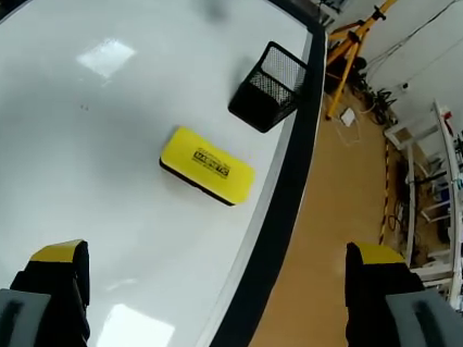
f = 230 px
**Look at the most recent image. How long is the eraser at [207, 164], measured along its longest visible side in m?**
about 0.113 m

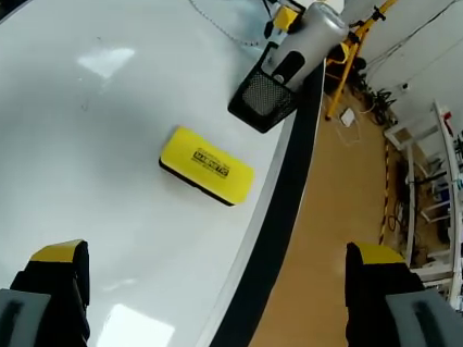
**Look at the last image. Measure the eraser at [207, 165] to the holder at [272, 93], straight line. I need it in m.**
about 0.120 m

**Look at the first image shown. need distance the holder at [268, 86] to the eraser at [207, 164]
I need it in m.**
about 0.120 m

